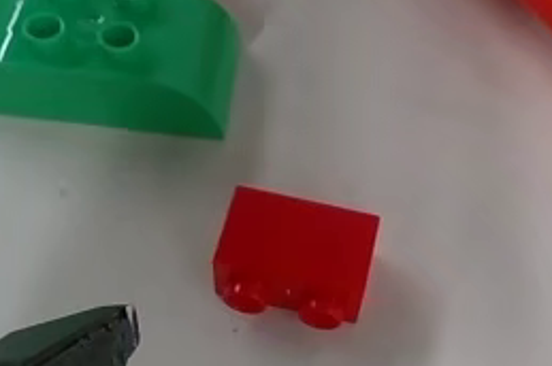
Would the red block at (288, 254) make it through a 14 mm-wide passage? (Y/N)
N
